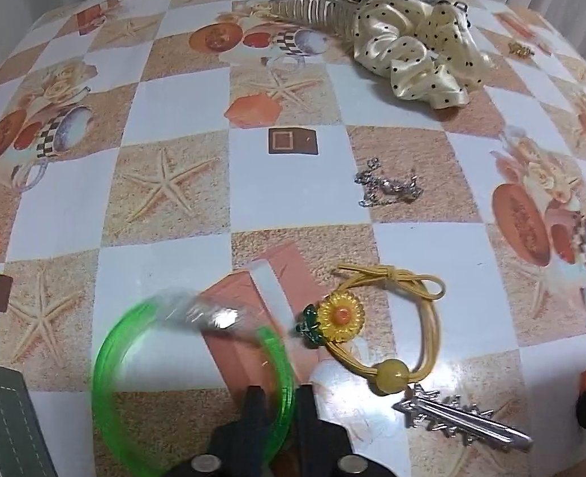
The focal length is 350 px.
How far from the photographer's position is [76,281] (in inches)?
5.44

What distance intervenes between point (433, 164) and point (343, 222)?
0.227ft

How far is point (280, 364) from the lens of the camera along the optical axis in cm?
12.3

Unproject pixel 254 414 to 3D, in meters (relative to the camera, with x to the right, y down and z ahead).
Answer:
(-0.011, 0.051, 0.092)

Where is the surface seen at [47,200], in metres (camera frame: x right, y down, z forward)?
(-0.135, -0.028, 0.159)

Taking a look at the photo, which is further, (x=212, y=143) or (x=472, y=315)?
(x=212, y=143)

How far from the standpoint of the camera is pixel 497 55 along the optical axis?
269 mm

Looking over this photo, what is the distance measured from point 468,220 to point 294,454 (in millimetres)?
138

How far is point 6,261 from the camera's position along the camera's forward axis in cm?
14.0

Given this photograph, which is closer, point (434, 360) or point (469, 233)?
point (434, 360)

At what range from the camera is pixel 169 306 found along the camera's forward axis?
5.32 inches

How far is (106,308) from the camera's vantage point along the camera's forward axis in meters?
0.133

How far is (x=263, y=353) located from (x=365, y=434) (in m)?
0.051

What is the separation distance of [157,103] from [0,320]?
0.152 metres

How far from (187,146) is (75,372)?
125mm

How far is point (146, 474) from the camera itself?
10.1 cm

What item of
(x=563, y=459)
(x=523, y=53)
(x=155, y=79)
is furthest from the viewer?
(x=523, y=53)

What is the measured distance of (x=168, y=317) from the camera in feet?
0.436

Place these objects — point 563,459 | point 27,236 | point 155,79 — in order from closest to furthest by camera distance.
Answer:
point 563,459 → point 27,236 → point 155,79

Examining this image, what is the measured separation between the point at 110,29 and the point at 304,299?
311mm

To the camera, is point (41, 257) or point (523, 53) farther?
point (523, 53)

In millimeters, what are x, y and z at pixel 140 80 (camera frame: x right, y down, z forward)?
(-102, -115, 210)

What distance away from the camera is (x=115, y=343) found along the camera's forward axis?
0.123m
